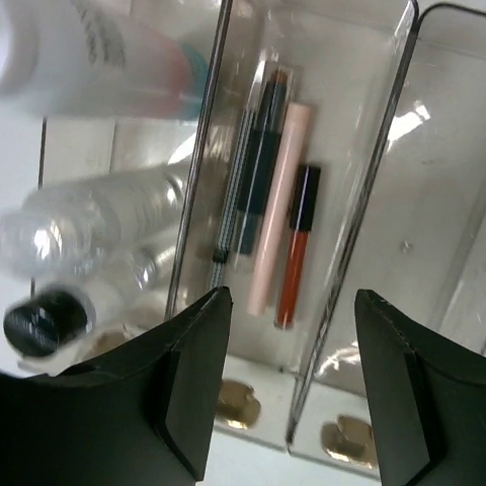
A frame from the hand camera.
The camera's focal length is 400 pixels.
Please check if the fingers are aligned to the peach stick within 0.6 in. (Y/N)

N

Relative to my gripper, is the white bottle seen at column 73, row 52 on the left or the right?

left

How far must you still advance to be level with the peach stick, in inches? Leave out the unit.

3.4

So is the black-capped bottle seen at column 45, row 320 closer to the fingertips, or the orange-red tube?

orange-red tube

